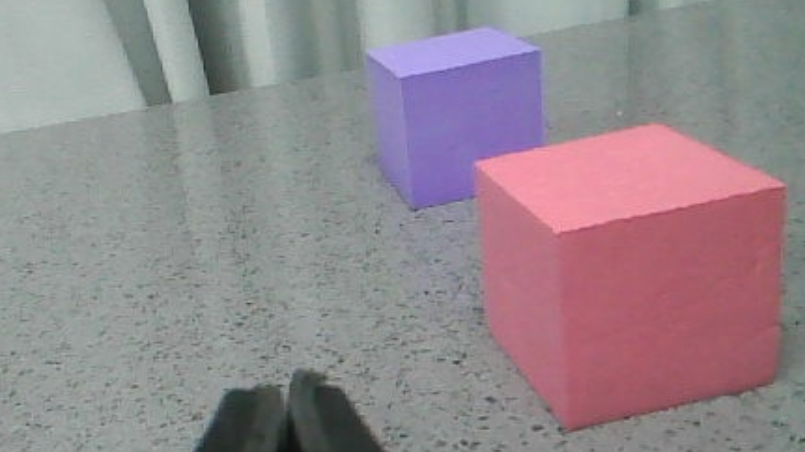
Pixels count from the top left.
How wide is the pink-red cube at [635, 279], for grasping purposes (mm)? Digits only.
85
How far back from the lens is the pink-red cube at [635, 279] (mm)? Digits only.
229
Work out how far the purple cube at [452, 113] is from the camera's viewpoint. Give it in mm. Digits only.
382
